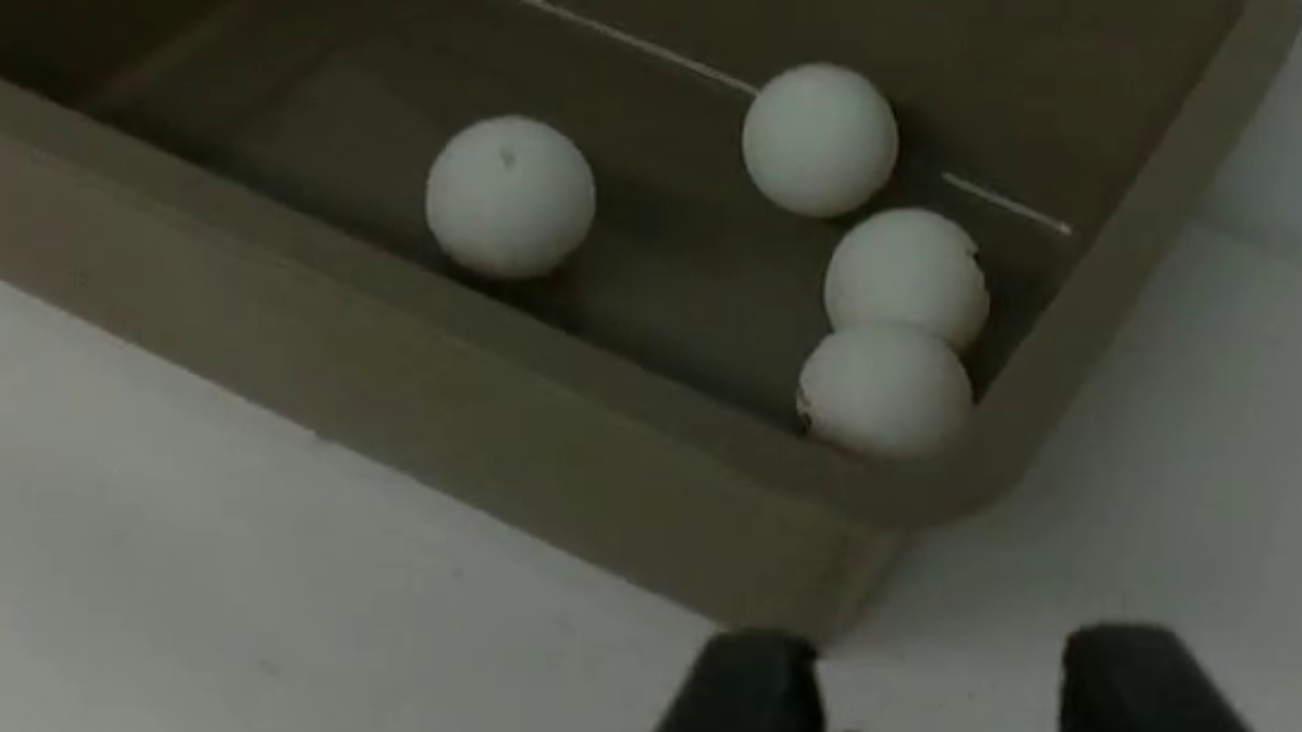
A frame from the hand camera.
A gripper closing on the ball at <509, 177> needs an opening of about 4.0 cm.
